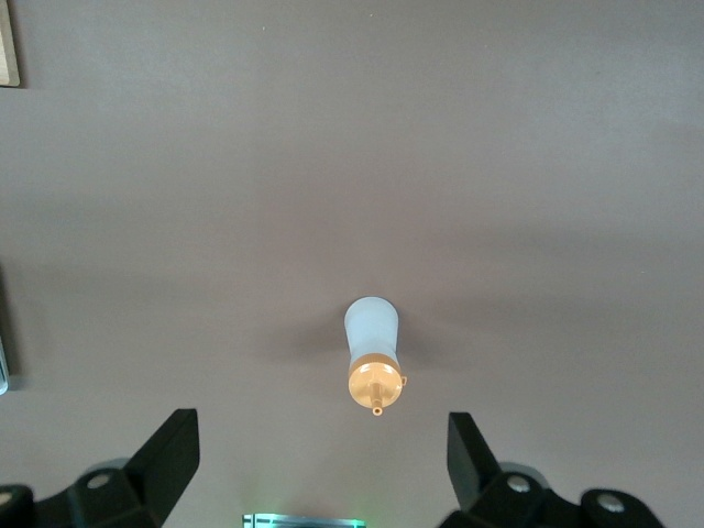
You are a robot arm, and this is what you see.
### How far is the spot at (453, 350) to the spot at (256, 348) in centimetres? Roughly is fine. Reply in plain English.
Straight line: 27 centimeters.

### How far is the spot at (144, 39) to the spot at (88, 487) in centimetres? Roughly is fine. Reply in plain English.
Straight line: 51 centimeters.

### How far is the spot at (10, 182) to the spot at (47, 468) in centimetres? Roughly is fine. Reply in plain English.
Straight line: 43 centimeters.

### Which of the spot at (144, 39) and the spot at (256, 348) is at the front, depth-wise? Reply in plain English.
That's the spot at (144, 39).

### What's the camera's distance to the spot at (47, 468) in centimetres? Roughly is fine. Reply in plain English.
It's about 64 centimeters away.

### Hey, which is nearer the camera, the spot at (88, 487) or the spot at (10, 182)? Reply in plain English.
The spot at (88, 487) sits closer.

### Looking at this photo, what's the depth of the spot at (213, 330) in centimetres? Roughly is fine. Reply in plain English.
Estimated at 57 centimeters.

